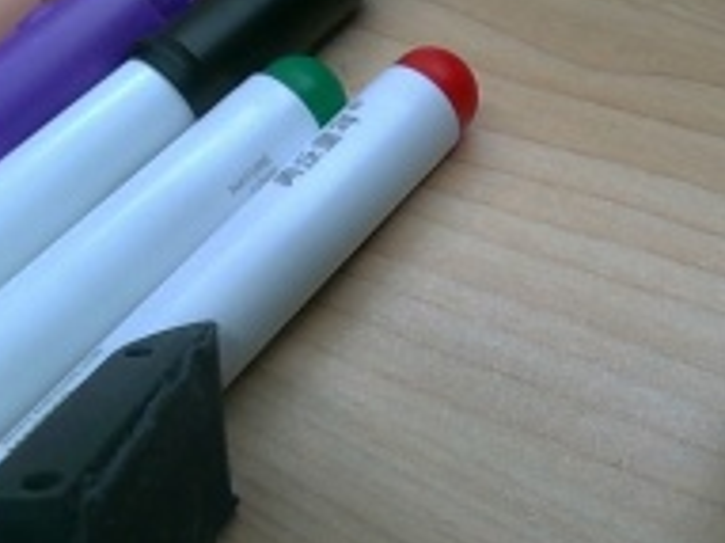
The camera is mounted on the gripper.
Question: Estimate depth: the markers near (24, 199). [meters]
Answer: 0.114 meters or so.

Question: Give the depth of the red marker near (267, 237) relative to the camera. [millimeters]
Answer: The red marker near (267, 237) sits about 105 millimeters away.

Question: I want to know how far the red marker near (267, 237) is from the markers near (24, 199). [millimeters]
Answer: Straight line: 34 millimeters.

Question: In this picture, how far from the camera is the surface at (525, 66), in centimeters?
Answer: Around 14.0 centimeters.

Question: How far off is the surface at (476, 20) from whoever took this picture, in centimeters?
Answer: Estimated at 14.7 centimeters.

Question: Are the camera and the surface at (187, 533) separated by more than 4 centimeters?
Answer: yep

